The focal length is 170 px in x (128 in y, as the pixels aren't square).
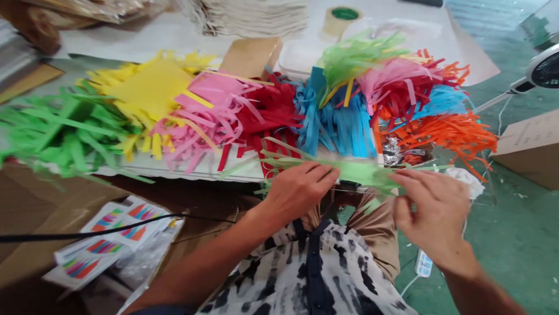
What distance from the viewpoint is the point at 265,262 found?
0.390m

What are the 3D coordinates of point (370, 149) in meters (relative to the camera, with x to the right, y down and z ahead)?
(0.187, -0.021, 0.323)

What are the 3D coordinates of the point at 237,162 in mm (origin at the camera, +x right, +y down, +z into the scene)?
(-78, 11, 368)

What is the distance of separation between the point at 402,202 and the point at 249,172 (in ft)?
0.874

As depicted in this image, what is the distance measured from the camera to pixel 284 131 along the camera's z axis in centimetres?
35.4

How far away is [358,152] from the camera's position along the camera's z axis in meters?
0.323

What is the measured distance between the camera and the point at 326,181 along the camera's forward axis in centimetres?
25.3

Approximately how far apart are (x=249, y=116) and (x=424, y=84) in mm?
345

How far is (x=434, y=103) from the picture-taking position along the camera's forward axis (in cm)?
28.2

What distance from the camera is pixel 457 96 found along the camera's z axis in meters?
0.247

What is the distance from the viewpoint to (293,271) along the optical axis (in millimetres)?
357

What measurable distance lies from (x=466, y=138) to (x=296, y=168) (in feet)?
1.176

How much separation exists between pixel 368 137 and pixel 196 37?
0.577 m

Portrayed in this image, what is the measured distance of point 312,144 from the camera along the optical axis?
13.13 inches

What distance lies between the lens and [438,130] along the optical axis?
29.1cm

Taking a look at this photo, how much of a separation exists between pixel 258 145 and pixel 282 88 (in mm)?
162

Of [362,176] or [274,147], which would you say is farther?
[274,147]

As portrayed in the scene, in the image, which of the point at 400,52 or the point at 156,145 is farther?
the point at 156,145

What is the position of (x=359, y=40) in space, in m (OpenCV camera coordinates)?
(0.136, -0.267, 0.267)

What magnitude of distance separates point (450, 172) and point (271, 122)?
383 millimetres
